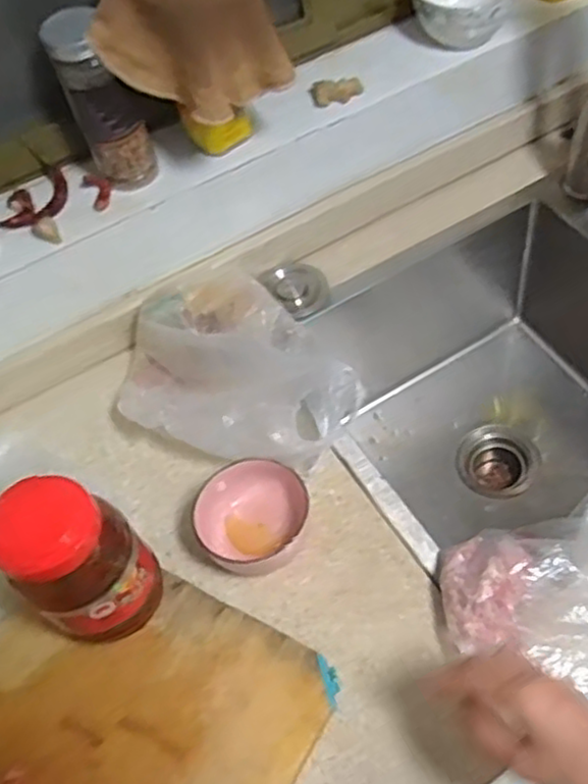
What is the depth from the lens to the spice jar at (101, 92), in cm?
68.1
